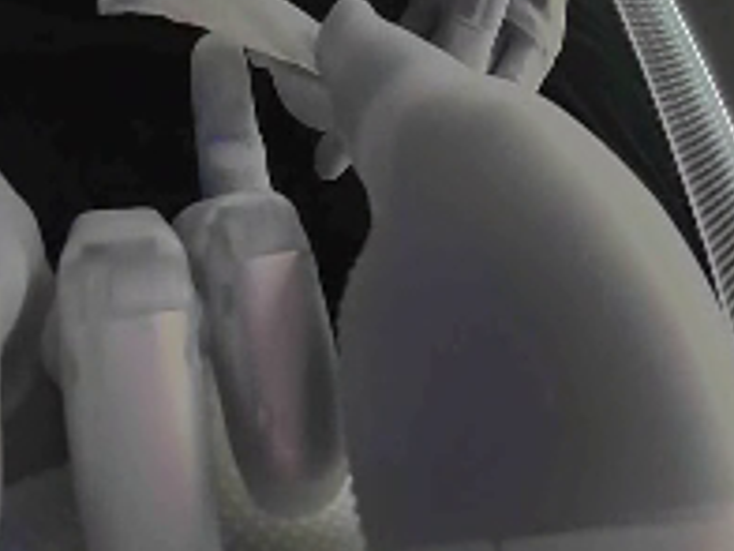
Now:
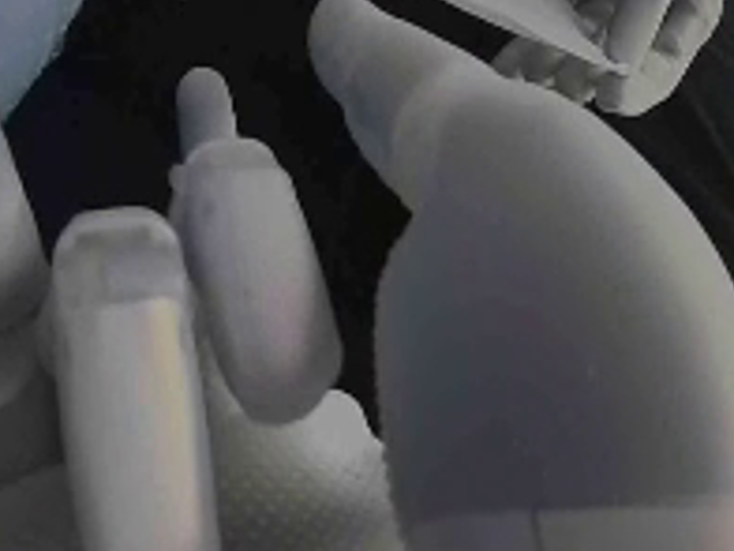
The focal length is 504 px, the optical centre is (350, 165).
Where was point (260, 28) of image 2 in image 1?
[122, 107]
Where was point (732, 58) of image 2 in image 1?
[600, 43]
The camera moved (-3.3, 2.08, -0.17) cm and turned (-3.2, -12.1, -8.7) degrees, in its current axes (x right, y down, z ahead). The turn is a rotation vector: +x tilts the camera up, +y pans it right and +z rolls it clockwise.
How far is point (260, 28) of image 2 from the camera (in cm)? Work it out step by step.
In image 1: (122, 107)
Lens distortion: too large to triangulate
Depth ~ 80.5 cm
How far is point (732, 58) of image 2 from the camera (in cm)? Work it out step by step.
In image 1: (600, 43)
Lens distortion: too large to triangulate
Depth ~ 147.4 cm
